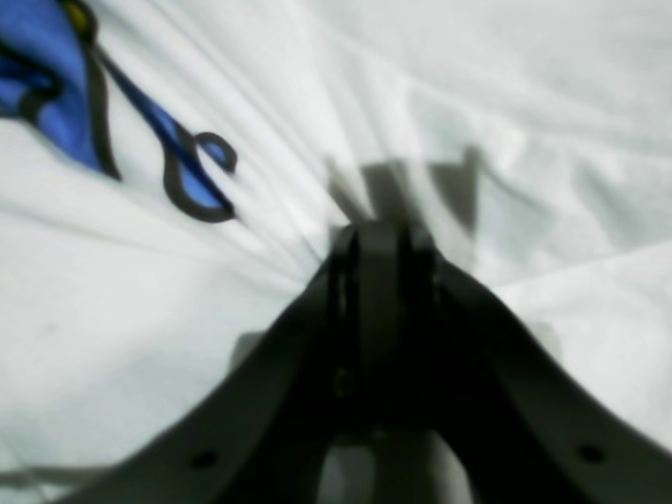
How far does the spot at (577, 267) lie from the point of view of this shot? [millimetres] The depth is 123 millimetres.
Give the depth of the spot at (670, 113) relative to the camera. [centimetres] 11.8 centimetres.
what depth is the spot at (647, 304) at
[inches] It's roughly 4.7 inches from the lens.
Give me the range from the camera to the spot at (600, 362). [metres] About 0.121 metres.
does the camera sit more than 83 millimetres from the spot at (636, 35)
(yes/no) Yes.
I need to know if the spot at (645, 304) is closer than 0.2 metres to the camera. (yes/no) Yes.
